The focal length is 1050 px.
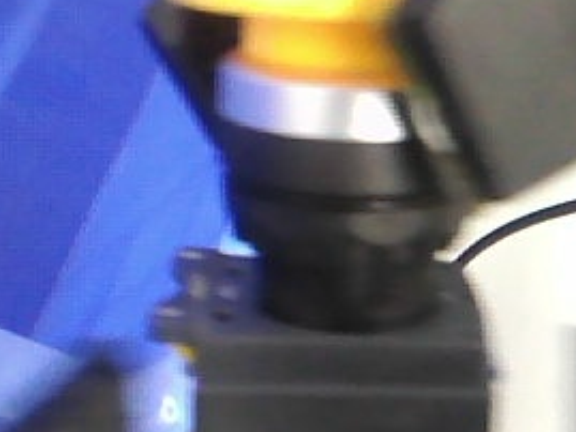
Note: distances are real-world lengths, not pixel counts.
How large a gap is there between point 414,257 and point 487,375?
0.051 feet

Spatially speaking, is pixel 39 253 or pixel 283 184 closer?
pixel 283 184

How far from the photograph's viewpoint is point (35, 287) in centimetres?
37.4

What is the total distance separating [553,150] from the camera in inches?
3.81

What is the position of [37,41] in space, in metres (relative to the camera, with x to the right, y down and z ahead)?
(-0.095, -0.066, 0.404)

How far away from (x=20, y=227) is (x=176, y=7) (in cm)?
27.4

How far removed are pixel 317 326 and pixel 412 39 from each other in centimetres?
3.9

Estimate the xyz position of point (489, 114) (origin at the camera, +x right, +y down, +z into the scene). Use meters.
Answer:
(0.018, -0.009, 0.094)

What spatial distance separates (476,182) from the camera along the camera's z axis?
0.336ft

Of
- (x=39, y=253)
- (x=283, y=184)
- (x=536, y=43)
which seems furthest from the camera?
(x=39, y=253)

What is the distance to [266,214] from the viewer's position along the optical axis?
0.379 ft

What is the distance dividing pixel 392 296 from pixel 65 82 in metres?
0.310

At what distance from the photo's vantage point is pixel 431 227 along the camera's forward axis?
114 millimetres

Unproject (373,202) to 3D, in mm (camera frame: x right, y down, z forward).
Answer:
(9, -1, 111)

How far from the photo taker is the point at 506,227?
50.0 cm

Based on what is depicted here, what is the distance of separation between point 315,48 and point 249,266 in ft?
0.104

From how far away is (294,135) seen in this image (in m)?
0.109

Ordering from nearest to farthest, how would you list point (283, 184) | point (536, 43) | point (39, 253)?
point (536, 43) → point (283, 184) → point (39, 253)

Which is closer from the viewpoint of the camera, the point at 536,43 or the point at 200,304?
the point at 536,43

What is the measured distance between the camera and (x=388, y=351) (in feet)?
0.386

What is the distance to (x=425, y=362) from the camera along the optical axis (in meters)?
0.117

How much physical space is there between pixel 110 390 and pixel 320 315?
0.024 metres
